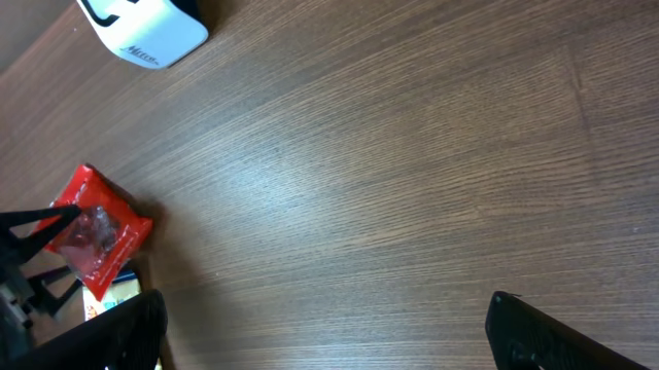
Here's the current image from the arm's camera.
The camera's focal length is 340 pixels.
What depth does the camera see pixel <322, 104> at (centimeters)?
28.7 centimeters
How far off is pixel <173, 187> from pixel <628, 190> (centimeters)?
39.8 centimeters
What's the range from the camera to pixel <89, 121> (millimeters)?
428 millimeters
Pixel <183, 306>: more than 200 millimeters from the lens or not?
Yes
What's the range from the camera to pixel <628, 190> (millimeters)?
207 millimeters
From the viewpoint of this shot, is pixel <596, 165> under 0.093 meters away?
No
